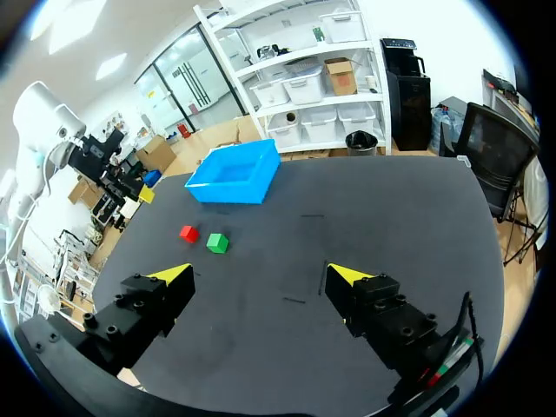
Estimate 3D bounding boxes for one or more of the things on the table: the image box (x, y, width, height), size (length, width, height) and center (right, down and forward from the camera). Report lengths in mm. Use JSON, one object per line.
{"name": "green cube", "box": [206, 234, 22, 20], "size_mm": [32, 31, 27], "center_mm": [-121, 75, 356]}

